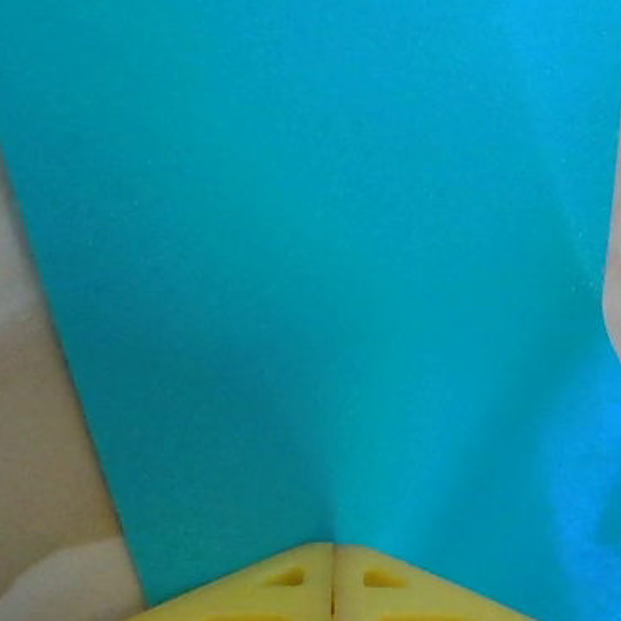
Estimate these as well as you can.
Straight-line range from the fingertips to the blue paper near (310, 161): 0.06m.
